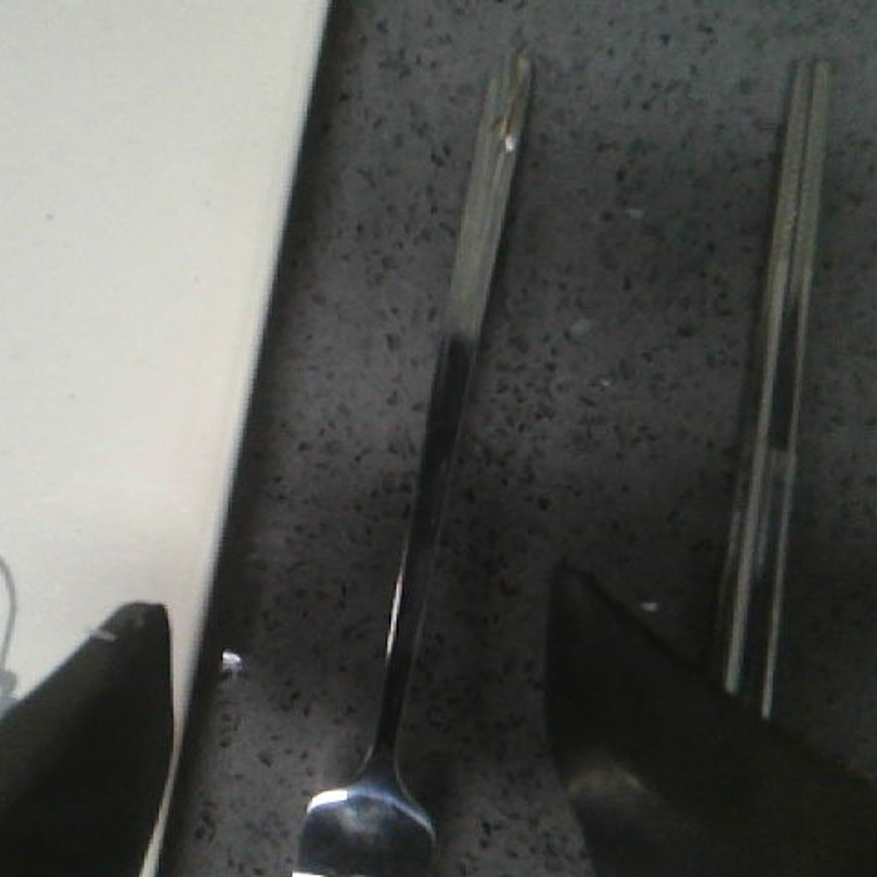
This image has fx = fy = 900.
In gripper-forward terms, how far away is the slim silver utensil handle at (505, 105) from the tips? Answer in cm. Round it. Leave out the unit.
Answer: 9
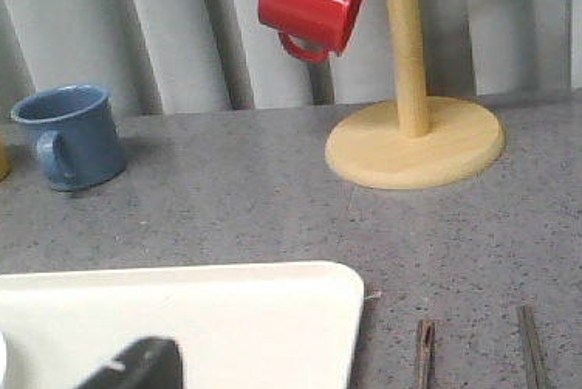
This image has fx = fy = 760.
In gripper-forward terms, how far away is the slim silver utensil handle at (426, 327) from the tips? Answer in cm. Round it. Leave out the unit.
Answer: 28
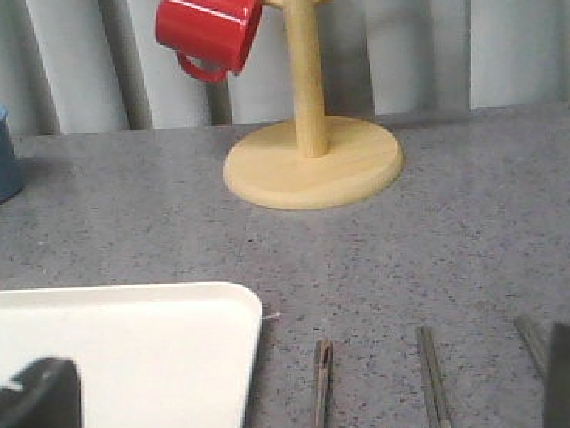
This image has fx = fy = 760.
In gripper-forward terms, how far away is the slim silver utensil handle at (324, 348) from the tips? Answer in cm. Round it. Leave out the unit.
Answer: 27
